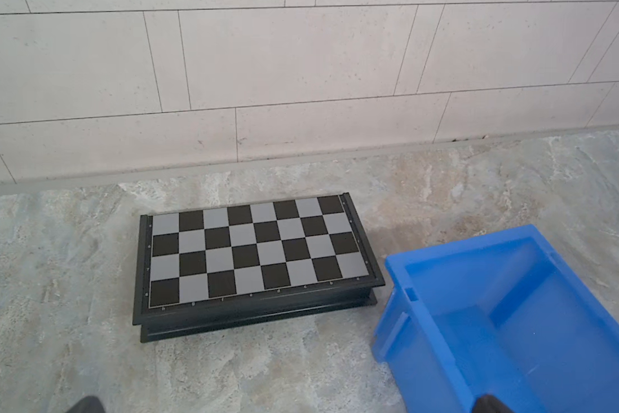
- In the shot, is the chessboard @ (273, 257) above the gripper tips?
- Yes.
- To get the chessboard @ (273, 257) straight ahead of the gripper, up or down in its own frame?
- In the end effector's frame, the vertical direction toward the chessboard @ (273, 257) is down.
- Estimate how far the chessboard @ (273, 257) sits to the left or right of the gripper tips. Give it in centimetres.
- Close to 2.1 centimetres to the left.
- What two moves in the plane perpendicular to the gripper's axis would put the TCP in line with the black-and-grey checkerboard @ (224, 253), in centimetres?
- The gripper should go 7.2 centimetres to the left and 14.8 centimetres down.
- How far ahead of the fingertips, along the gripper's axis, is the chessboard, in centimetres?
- About 25.8 centimetres along the axis.
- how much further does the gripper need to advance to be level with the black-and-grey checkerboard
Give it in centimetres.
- About 26.1 centimetres along the axis.
